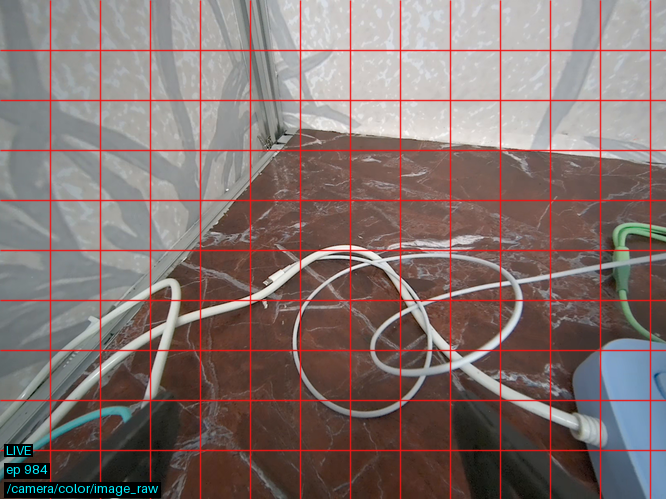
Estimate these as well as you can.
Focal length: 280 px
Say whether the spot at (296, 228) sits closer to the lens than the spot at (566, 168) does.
Yes.
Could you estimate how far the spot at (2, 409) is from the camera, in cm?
21.0
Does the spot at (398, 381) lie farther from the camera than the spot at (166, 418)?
Yes.
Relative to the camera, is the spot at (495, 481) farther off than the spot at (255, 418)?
No.
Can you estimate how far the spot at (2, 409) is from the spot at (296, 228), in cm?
27.8
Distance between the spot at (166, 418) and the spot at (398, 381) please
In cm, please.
13.6
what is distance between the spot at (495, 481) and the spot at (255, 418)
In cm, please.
13.2
